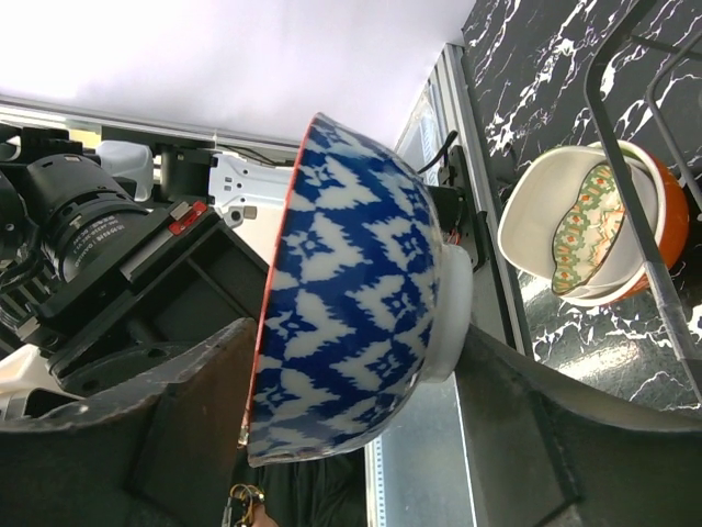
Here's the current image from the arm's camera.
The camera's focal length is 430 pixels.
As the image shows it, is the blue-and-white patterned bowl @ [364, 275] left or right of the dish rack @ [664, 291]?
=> left
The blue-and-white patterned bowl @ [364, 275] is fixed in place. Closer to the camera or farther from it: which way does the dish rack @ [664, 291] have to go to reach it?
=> closer
